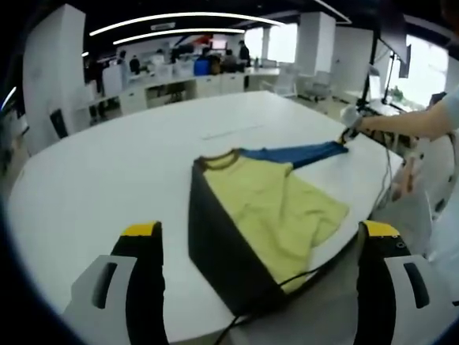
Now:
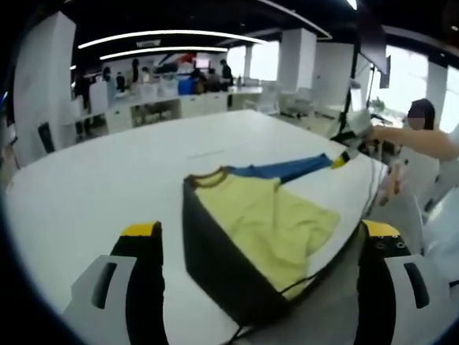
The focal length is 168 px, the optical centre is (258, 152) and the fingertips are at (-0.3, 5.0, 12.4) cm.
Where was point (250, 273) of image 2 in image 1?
[252, 262]
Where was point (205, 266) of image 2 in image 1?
[208, 252]
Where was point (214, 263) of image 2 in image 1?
[217, 250]
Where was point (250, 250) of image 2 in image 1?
[254, 238]
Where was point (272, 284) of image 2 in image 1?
[272, 275]
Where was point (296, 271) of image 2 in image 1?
[298, 264]
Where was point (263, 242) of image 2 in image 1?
[268, 230]
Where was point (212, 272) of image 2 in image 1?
[214, 259]
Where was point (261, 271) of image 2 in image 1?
[263, 260]
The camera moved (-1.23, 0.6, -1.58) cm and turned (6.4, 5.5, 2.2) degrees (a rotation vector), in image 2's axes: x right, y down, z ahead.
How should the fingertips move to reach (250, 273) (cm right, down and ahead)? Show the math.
Same point in image 1: (252, 262)
Lens distortion: too large to triangulate
Depth: about 24.2 cm
Right of the camera: about -1.4 cm
Down from the camera: about 21.6 cm
From the fingertips = (right, down, depth) - fingertips = (-1.4, 21.6, 24.2) - (-0.3, 5.0, 12.4) = (-1.1, 16.6, 11.8) cm
Between the fingers? no
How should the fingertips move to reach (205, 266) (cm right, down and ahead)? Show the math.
Same point in image 1: (208, 252)
Lens distortion: too large to triangulate
Depth: about 24.6 cm
Right of the camera: about -9.7 cm
Down from the camera: about 21.0 cm
From the fingertips = (right, down, depth) - fingertips = (-9.7, 21.0, 24.6) - (-0.3, 5.0, 12.4) = (-9.4, 16.0, 12.2) cm
Between the fingers? no
